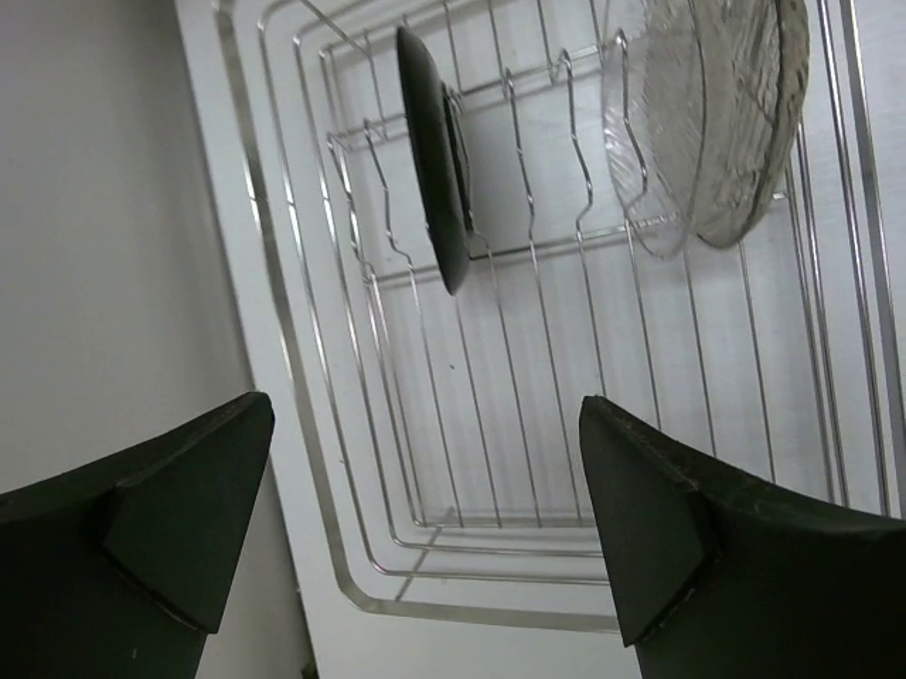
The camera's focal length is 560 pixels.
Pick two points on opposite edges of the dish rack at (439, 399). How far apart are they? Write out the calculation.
Physical span: about 41.7 cm
Opposite edges: (284, 333), (884, 252)
Span in pixels = sqrt((884 - 284)^2 + (333 - 252)^2) = 605 px
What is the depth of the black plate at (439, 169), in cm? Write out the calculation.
Physical span: about 12.8 cm
Opposite edges: (413, 34), (463, 280)
Span in pixels = sqrt((463 - 413)^2 + (280 - 34)^2) = 251 px
Distance = focal length * physical span / span in pixels = 560 * 12.8 / 251 = 28.6 cm
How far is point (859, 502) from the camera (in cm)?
33.3
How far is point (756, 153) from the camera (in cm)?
22.4
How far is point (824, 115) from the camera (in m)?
0.310
